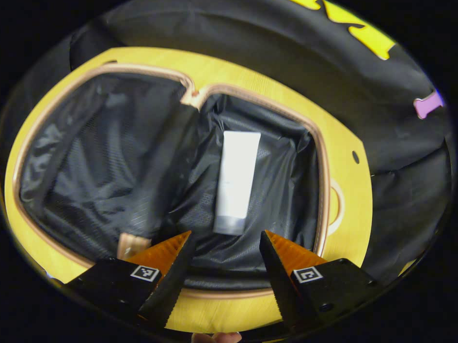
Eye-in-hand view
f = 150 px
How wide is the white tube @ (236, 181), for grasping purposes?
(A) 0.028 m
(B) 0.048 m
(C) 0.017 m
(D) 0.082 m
(B)
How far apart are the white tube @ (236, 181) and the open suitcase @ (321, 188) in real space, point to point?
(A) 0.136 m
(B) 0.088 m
(A)
